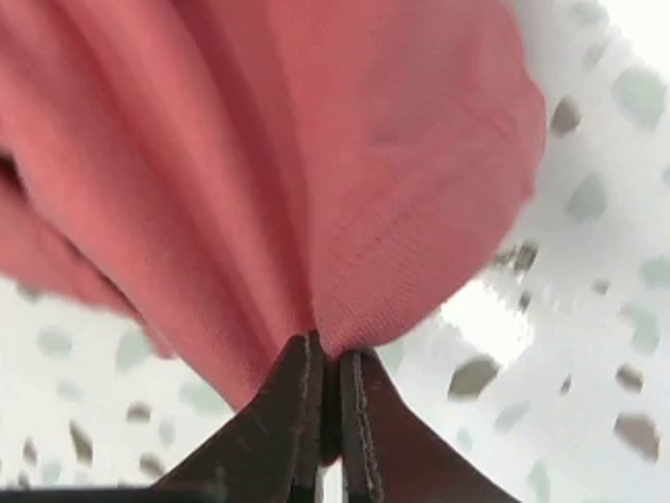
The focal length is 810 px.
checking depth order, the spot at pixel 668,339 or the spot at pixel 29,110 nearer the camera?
spot at pixel 29,110
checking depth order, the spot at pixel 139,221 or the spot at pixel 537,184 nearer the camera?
spot at pixel 139,221
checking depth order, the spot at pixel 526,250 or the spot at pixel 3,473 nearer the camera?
spot at pixel 526,250
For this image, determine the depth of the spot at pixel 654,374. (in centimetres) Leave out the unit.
27.5
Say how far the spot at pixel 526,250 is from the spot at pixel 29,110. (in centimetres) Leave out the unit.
15.9
